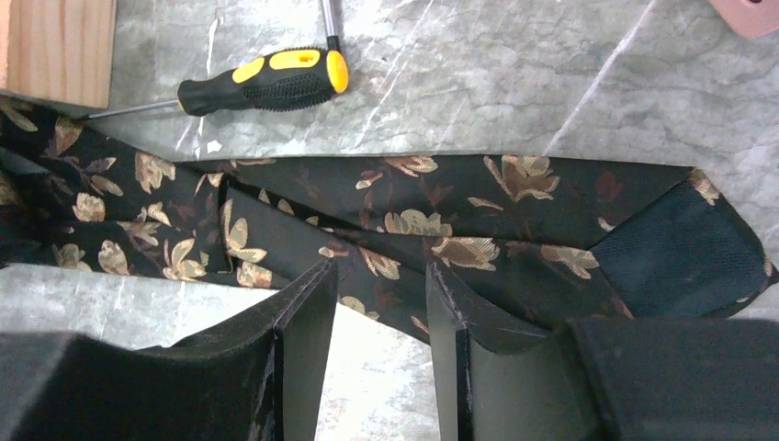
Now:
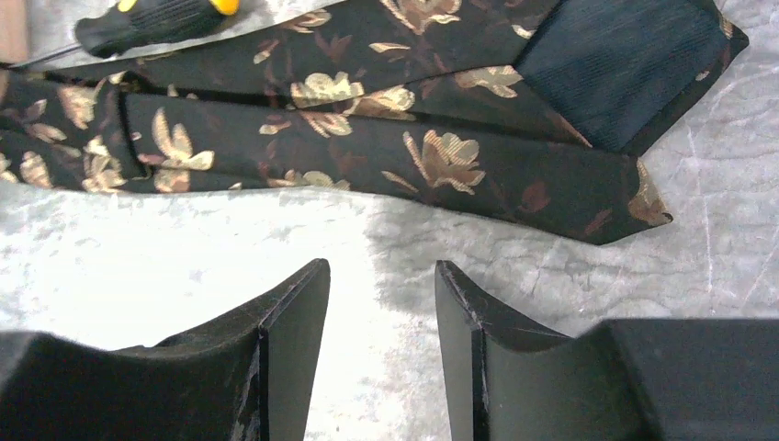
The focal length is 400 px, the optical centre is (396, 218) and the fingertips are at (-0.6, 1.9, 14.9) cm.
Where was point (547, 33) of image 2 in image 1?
[624, 232]
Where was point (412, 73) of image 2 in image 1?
[501, 232]
